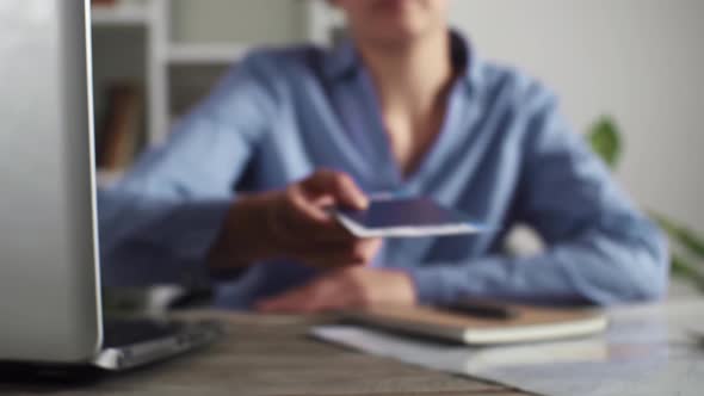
From the lens, point 209,181 is about 143 centimeters away.
The blue passport booklet appears at a camera distance of 98 centimeters.
The z-distance from the camera to the book on shelf near 121,127 is 237 centimeters.
